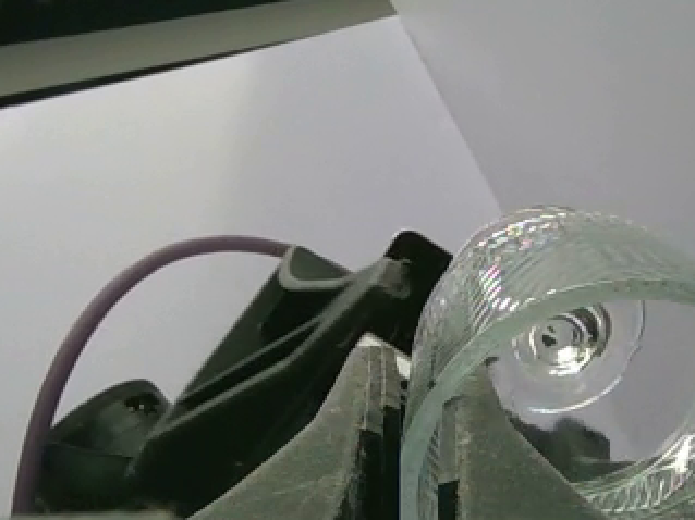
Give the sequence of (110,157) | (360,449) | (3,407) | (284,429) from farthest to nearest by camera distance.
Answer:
(110,157), (3,407), (284,429), (360,449)

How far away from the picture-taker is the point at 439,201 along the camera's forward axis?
1.054 metres

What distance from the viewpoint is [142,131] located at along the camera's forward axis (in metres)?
0.957

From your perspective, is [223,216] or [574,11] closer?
[574,11]

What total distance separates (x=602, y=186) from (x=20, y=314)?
1.977 ft

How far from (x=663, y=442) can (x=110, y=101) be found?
0.861 meters

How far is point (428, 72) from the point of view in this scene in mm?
1115

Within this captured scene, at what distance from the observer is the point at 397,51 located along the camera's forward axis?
1113 millimetres

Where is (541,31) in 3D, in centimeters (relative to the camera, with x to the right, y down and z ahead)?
(20.9, -24.7, 90.5)

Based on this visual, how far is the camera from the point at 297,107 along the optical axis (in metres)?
1.033

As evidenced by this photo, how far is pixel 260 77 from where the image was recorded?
3.380 ft

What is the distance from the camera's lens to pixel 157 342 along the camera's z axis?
88.3cm

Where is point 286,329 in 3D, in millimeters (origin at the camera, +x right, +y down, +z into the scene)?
(-17, 20, 247)

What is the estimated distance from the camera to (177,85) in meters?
0.989

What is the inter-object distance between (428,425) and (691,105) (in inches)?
28.44

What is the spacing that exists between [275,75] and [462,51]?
22.7cm

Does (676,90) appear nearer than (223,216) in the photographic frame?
Yes

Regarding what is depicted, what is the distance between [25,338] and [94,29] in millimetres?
2410

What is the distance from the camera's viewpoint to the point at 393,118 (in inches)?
42.24

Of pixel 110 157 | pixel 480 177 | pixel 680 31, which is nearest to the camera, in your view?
pixel 680 31

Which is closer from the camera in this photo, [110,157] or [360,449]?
[360,449]

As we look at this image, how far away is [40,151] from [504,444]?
888 mm

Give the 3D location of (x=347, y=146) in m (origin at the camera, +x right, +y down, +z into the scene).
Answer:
(0.002, -0.136, 1.036)
